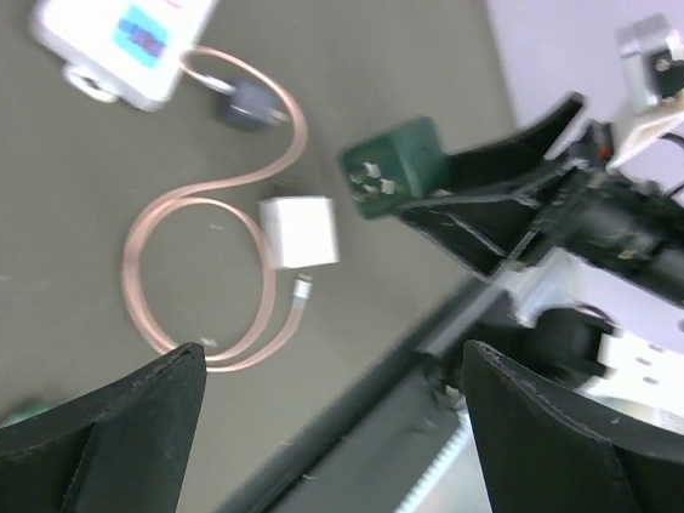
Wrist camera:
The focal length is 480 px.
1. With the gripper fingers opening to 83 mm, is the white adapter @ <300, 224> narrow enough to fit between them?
yes
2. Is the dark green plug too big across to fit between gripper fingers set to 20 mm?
yes
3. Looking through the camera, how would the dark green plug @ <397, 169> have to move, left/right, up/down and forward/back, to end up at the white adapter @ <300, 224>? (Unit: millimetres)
70 left; 28 down; 68 forward
